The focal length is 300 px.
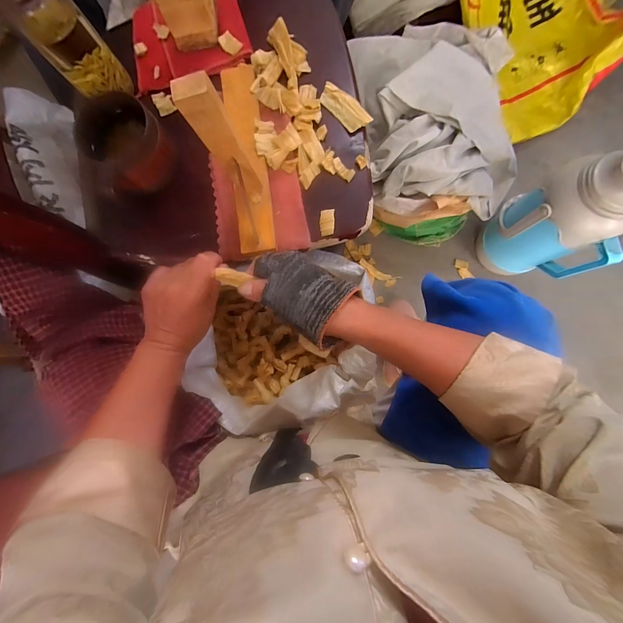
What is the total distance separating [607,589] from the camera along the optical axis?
14.9 cm

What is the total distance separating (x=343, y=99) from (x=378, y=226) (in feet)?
1.40

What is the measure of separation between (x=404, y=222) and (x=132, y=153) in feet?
1.99

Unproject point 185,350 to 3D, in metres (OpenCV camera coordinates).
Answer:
(-0.144, 0.045, 0.345)

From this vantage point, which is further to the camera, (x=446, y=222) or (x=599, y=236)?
(x=446, y=222)

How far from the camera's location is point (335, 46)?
0.44 m

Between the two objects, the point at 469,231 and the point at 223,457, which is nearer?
the point at 223,457

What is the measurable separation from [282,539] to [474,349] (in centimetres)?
21.5

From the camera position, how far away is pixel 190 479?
39.0 cm

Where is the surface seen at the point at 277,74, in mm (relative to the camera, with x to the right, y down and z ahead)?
(-48, -331, 419)

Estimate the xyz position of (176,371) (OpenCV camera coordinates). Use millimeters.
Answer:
(-150, 67, 335)

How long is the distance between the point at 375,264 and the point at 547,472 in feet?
2.15

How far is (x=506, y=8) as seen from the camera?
0.77 m

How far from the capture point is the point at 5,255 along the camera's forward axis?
1.431ft

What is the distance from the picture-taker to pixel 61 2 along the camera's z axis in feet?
1.09

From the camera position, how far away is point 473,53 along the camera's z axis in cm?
65.8

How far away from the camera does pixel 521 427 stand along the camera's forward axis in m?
0.25

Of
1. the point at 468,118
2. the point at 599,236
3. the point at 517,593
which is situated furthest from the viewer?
the point at 468,118

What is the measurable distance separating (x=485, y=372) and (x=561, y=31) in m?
1.07

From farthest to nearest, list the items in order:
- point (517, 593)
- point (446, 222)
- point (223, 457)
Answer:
1. point (446, 222)
2. point (223, 457)
3. point (517, 593)

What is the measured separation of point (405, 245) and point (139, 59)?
66.8 cm

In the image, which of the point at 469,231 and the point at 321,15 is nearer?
the point at 321,15

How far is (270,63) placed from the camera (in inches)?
16.56
